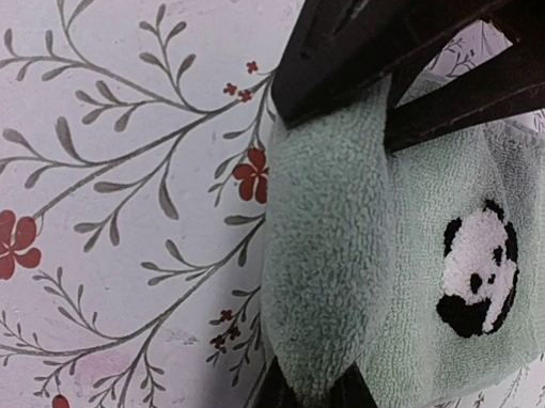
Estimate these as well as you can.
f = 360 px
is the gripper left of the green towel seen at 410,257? Yep.
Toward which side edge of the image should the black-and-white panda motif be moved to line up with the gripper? left
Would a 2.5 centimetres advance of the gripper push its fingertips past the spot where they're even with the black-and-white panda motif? Nope.
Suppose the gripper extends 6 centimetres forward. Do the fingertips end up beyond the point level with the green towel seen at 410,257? Yep.
